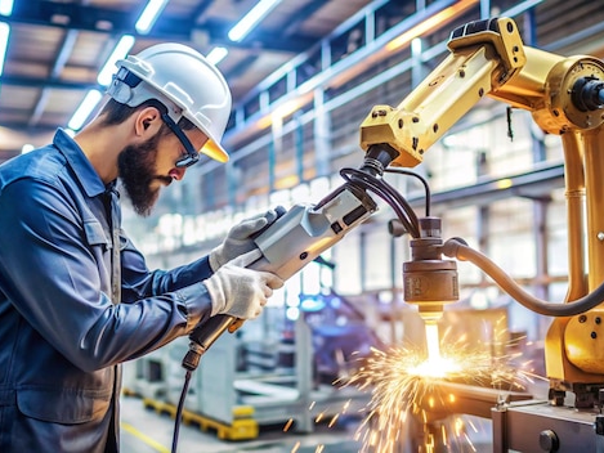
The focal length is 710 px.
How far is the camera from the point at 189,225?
1119cm

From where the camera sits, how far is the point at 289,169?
14.5m

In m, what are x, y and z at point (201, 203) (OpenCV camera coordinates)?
(-2.01, -0.45, 14.32)

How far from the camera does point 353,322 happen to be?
9.28 metres

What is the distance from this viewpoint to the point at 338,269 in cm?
1264

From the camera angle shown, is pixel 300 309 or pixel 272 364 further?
pixel 272 364

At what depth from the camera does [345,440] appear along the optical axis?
21.7ft

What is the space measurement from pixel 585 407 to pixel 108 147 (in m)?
1.58

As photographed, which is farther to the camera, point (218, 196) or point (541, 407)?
point (218, 196)

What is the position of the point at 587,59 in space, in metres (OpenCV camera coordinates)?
(0.85, -0.50, 2.08)

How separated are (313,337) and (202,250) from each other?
290cm

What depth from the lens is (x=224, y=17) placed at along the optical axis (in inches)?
357

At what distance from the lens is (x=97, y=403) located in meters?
1.98

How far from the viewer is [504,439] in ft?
6.39

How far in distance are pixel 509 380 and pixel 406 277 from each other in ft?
3.63

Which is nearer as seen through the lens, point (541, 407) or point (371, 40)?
point (541, 407)

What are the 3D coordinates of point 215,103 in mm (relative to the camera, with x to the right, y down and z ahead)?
(-277, -396, 2295)

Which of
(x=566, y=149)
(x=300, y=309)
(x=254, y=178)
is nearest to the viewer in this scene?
(x=566, y=149)

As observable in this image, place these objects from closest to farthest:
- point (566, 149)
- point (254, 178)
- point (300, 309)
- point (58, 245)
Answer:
point (58, 245)
point (566, 149)
point (300, 309)
point (254, 178)

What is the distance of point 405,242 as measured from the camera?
376 inches

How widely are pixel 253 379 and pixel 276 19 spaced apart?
4.61m

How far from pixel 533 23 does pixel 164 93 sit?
4.42m

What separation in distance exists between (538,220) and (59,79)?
807 centimetres
